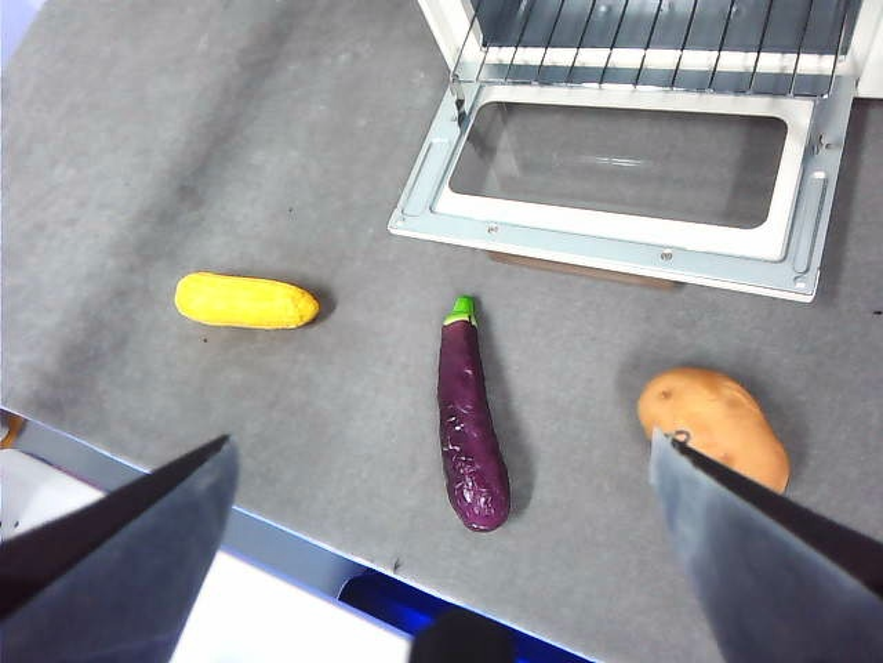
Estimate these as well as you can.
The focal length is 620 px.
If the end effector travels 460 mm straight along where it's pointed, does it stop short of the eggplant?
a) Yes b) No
b) No
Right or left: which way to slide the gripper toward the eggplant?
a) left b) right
b) right
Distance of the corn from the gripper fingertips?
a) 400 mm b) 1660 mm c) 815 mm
a) 400 mm
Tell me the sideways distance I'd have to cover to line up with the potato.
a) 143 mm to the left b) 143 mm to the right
b) 143 mm to the right
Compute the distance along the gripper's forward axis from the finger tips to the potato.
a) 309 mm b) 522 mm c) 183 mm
c) 183 mm
